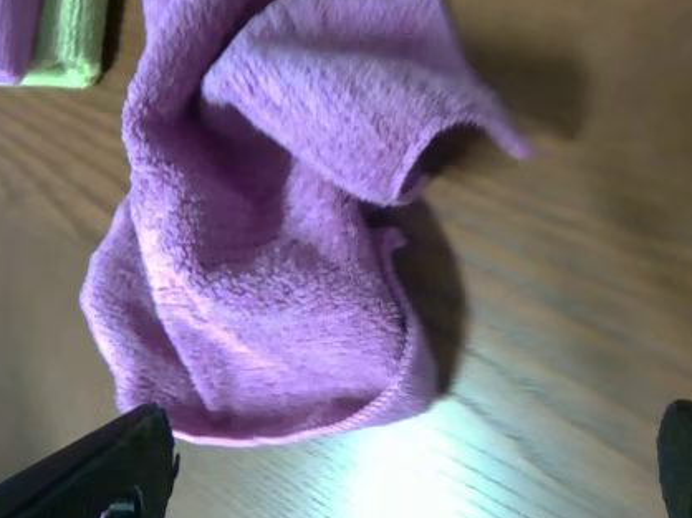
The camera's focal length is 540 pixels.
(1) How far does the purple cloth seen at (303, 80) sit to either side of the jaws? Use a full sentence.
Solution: The off-center distance of the purple cloth seen at (303, 80) from the gripper centerline is 3 cm left.
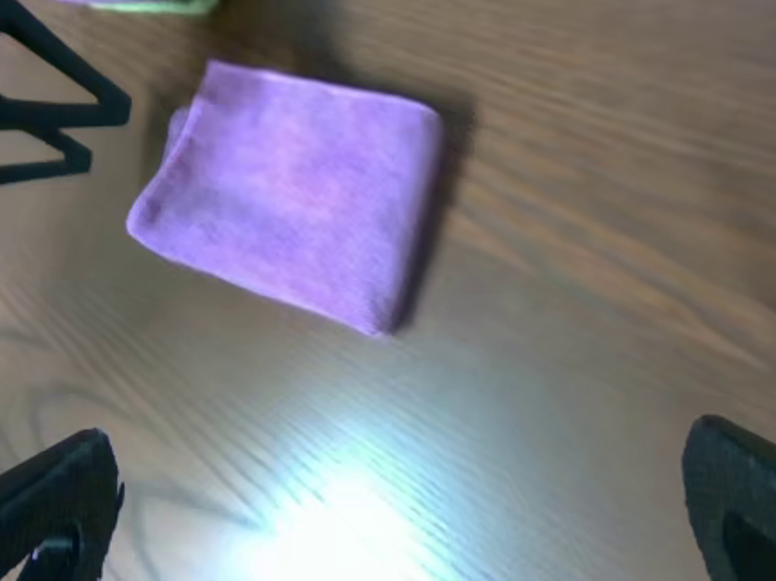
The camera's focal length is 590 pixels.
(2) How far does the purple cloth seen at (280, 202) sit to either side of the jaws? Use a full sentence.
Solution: The off-center distance of the purple cloth seen at (280, 202) from the gripper centerline is 6 cm left.
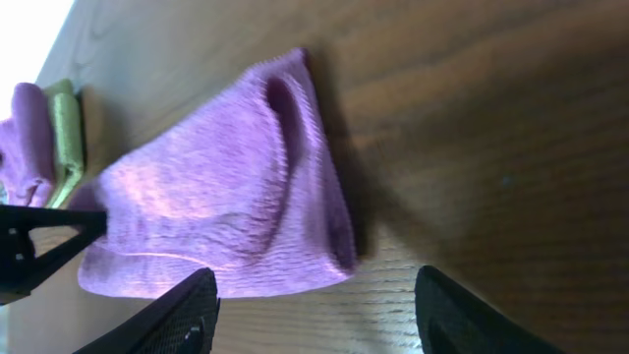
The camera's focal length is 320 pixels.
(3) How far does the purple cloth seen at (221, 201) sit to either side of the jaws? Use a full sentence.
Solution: The off-center distance of the purple cloth seen at (221, 201) from the gripper centerline is 5 cm left.
